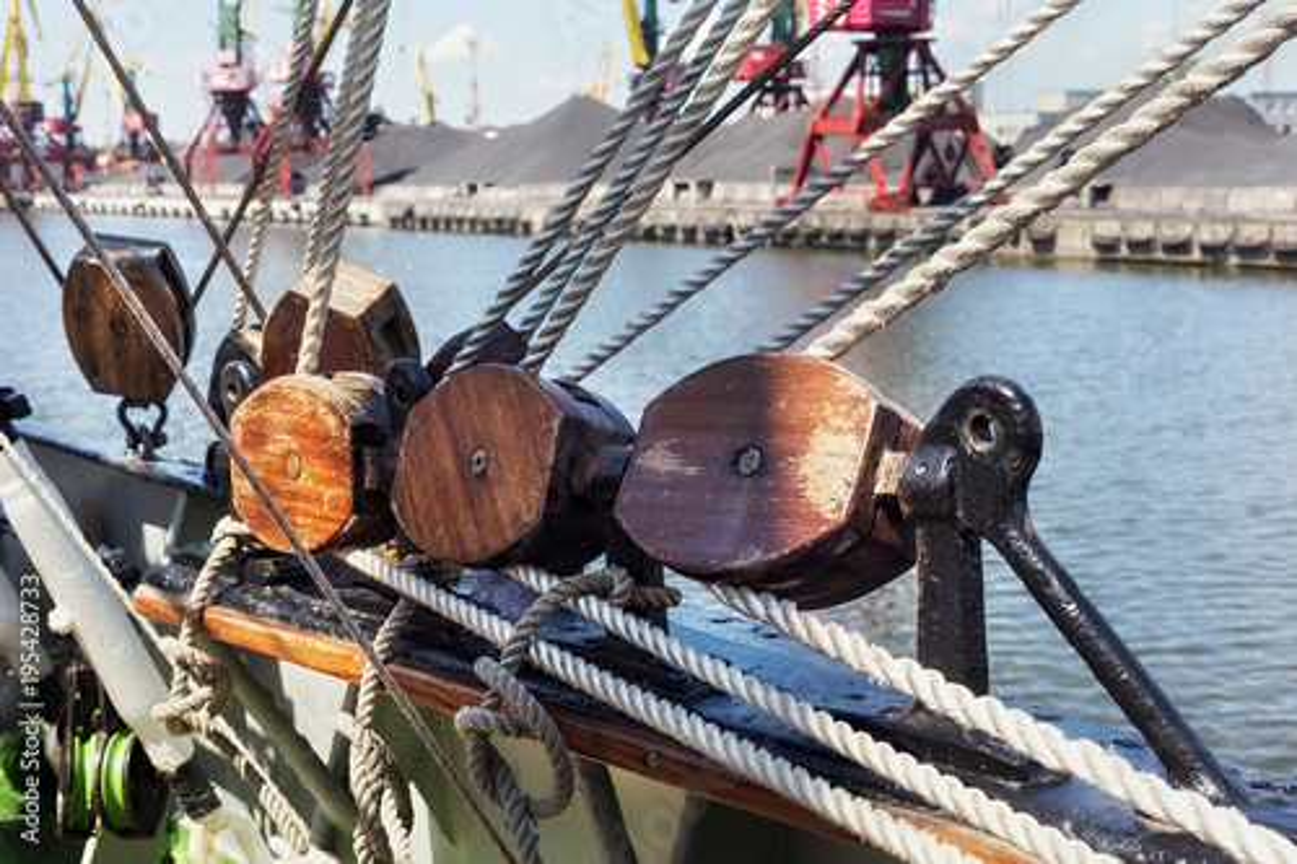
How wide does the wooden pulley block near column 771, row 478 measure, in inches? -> 8.7 inches.
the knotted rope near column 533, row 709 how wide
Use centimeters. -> 11.8 centimeters.
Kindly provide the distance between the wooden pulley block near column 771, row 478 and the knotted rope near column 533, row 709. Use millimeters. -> 351 millimeters.
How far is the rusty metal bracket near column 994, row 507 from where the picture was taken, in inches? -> 81.2 inches.
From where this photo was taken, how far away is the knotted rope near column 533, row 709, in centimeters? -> 232.6 centimeters.
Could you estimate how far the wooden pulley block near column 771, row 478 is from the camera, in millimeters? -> 2193 millimeters.
